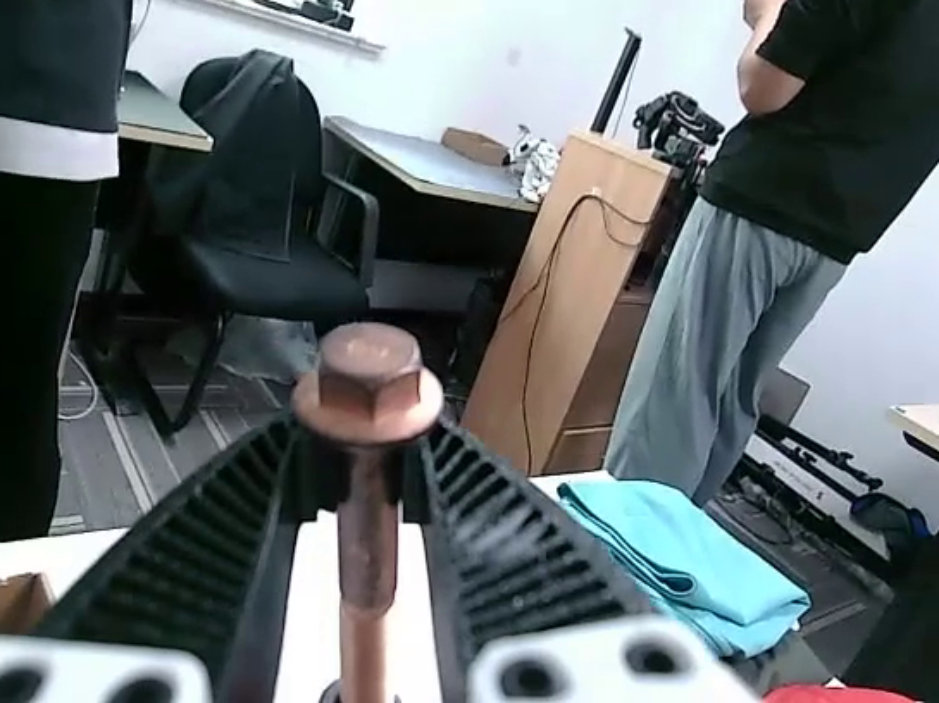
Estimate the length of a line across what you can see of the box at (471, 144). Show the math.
Physical span ≈ 23.0 cm
Edge pixels: (445, 133), (504, 158)
Span in the image = √((504 − 445)² + (158 − 133)²) = 64 px
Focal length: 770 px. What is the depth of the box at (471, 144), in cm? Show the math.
Depth = focal length × physical span ÷ span in the image = 770 × 23.0 ÷ 64 = 276.7 cm
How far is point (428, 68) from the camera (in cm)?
267.8
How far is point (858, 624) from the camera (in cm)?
224.1
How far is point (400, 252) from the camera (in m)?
2.781
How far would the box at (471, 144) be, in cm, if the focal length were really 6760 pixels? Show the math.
Depth = focal length × physical span ÷ span in the image = 6760 × 23.0 ÷ 64 = 2429.4 cm
